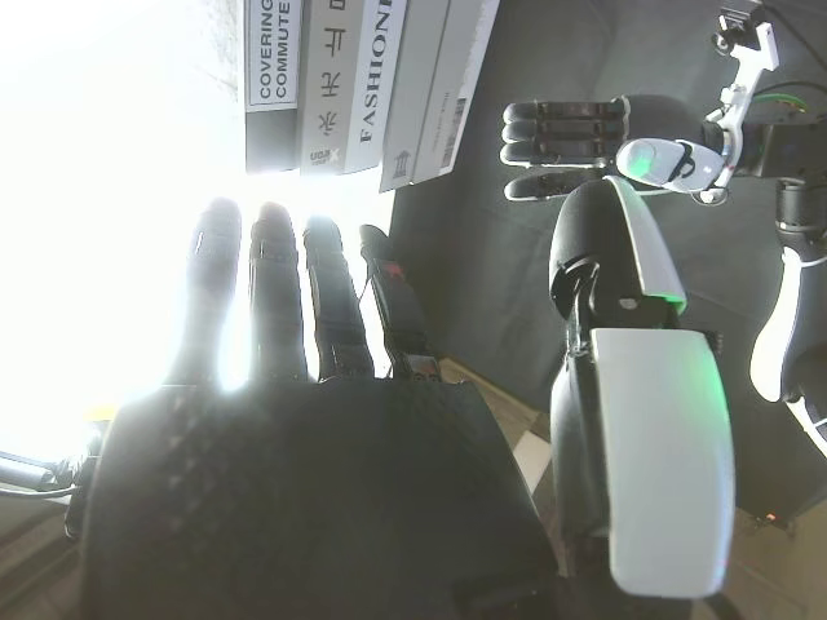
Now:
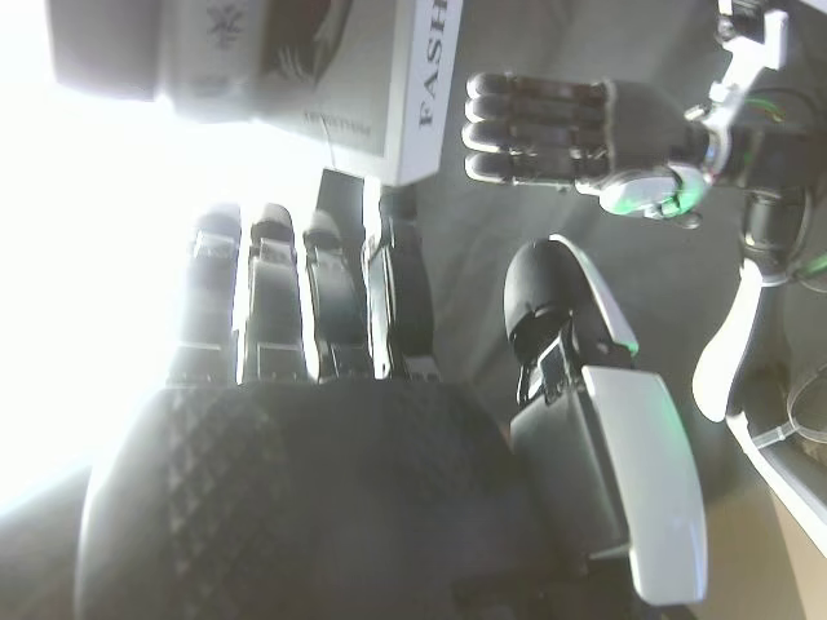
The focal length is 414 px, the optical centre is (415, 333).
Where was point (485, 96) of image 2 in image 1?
[516, 121]
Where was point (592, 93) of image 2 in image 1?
[610, 108]
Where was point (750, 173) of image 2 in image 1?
[765, 162]
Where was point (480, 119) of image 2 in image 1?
[512, 141]
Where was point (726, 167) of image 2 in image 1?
[742, 159]
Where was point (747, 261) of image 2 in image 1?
[786, 248]
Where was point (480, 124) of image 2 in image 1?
[513, 144]
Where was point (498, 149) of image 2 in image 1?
[532, 164]
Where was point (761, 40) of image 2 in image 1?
[758, 47]
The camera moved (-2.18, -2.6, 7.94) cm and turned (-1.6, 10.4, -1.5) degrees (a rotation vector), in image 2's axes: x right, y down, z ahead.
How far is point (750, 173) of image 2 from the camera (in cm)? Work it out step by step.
Match in image 1: (765, 162)
Lens distortion: too large to triangulate
Depth: about 33.3 cm
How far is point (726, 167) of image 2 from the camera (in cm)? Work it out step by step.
Match in image 1: (742, 159)
Lens distortion: too large to triangulate
Depth: about 33.4 cm
